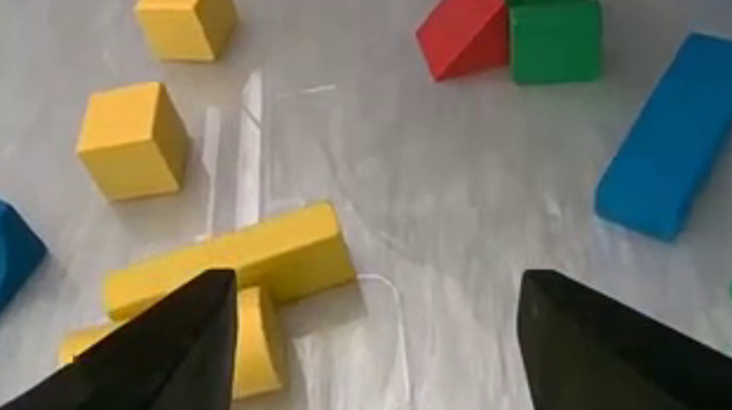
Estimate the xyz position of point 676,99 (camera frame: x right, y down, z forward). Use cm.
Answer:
(9.8, -3.4, 25.0)

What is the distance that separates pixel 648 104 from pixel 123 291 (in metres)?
0.18

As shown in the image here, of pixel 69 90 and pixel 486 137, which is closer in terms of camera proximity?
pixel 486 137

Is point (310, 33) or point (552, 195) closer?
point (552, 195)

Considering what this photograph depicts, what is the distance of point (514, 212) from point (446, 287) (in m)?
0.04

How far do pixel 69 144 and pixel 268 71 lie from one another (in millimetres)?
90

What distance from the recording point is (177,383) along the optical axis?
75 millimetres

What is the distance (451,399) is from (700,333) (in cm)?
7.0

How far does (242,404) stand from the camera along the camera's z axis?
0.744 ft

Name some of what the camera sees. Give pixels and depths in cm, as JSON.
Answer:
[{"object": "yellow blocks", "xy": [285, 254], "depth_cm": 22.7}]

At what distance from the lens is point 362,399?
223 mm

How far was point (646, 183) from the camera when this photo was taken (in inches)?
9.24

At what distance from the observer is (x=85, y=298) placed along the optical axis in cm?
26.0

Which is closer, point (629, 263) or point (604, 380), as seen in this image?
point (604, 380)

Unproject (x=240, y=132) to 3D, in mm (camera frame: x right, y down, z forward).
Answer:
(-50, -29, 296)

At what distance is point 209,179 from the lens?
0.932 ft

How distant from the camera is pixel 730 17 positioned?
0.29 metres

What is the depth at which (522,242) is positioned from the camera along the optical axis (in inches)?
9.67
